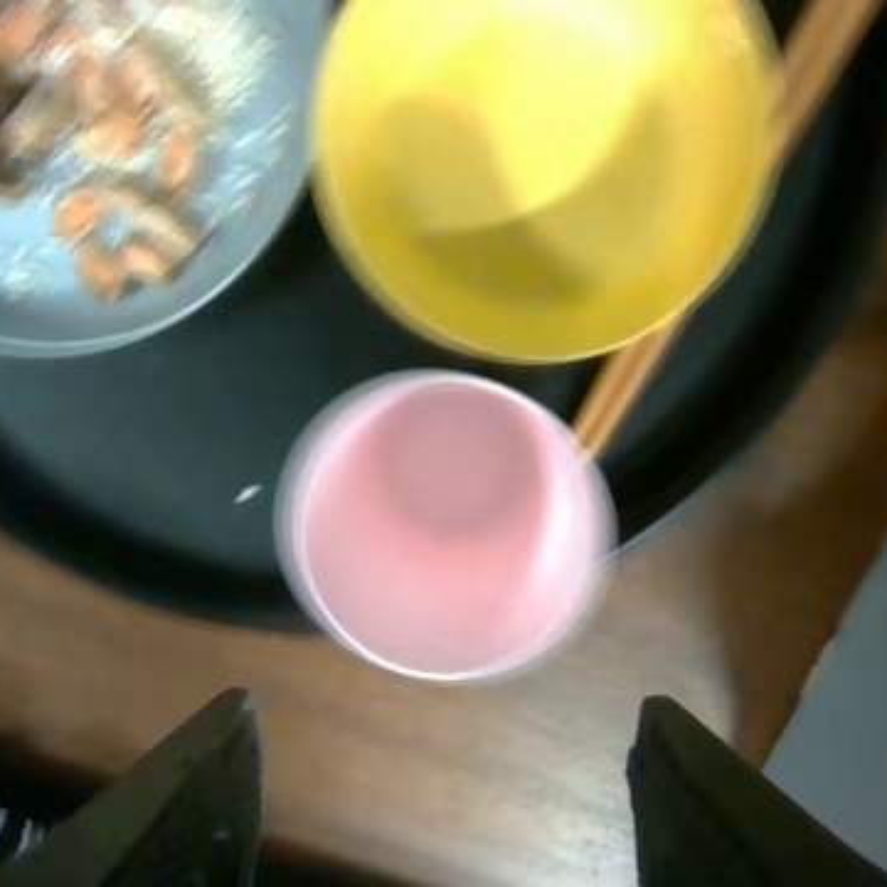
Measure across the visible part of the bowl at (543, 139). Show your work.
True span ≈ 12.4 cm
Opposite edges: (316, 181), (772, 181)
Span in pixels = 772 - 316 = 456 px
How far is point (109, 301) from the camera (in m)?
0.267
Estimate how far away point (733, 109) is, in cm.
22.2
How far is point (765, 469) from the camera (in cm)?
27.9
